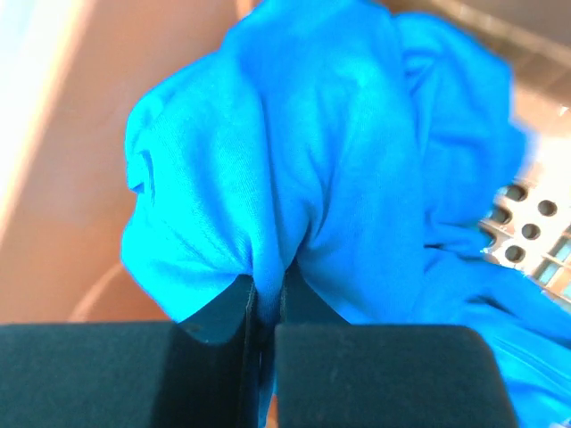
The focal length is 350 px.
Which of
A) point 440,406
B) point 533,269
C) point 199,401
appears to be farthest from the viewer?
point 533,269

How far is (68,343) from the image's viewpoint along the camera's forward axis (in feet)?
0.108

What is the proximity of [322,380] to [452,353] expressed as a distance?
12 millimetres

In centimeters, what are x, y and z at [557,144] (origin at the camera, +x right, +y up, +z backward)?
(15.0, 4.0, -19.3)

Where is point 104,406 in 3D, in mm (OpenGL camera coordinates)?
(-16, -16, -29)

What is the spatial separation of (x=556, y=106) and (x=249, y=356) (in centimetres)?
21.6

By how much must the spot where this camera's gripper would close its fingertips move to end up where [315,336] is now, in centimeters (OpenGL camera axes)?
(0.9, 0.8, 11.6)

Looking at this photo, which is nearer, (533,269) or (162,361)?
(162,361)

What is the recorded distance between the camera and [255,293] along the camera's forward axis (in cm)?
10.2

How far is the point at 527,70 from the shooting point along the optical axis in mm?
182

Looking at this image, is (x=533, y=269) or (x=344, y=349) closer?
(x=344, y=349)

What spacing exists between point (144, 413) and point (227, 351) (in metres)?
0.023

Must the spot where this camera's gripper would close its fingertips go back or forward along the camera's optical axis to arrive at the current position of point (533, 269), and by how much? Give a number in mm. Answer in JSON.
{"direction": "forward", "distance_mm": 47}

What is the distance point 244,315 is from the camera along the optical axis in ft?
0.276

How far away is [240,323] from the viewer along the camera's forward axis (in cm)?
7.8

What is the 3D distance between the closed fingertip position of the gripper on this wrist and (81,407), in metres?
0.120

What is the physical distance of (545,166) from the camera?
0.195 meters

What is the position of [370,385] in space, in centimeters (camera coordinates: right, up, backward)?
(0.7, -1.5, -3.0)

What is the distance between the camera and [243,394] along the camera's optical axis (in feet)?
0.224

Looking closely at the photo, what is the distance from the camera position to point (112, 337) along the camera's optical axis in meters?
0.033

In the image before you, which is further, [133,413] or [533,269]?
[533,269]

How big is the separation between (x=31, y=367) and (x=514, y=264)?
0.744 ft

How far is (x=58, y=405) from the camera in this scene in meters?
0.030

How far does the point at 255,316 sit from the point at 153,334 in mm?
60

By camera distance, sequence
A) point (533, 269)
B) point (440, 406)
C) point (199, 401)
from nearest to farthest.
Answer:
point (440, 406) < point (199, 401) < point (533, 269)
